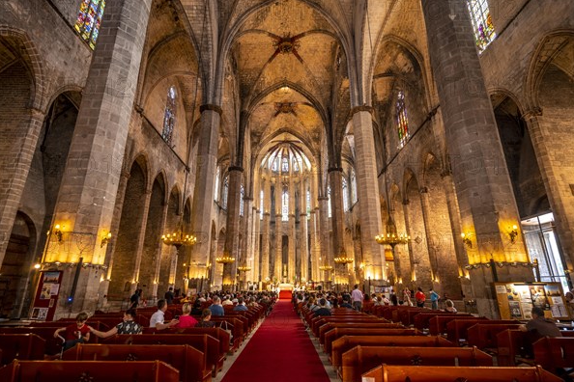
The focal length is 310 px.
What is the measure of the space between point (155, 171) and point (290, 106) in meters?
17.6

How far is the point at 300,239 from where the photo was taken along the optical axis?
144ft

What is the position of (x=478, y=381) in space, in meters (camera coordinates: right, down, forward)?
(1.46, 1.46, 2.33)

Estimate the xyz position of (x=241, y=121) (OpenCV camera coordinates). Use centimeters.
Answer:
(-417, -635, 2772)

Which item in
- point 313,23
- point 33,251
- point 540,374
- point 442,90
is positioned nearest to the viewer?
point 540,374

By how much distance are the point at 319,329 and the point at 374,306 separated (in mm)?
5999

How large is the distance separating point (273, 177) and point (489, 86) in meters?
33.0

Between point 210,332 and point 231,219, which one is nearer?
point 210,332

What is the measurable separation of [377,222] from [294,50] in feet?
53.5

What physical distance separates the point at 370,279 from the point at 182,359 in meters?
13.1

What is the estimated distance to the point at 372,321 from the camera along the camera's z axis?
6688 mm

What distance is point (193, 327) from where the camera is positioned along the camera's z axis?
16.5 feet

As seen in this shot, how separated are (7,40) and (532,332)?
15.6m

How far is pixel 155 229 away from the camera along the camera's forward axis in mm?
20811

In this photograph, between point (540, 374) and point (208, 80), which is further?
point (208, 80)

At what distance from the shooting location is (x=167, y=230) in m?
23.5

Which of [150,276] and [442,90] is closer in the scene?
[442,90]

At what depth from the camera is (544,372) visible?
2266 mm

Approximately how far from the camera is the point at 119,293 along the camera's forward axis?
57.3ft

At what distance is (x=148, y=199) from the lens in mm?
18342

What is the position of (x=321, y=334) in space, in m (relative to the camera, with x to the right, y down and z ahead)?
(0.69, 2.89, 6.16)

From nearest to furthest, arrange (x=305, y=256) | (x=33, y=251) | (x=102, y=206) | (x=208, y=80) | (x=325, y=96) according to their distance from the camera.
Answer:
(x=102, y=206)
(x=33, y=251)
(x=208, y=80)
(x=325, y=96)
(x=305, y=256)

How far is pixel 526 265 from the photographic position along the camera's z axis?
7036mm
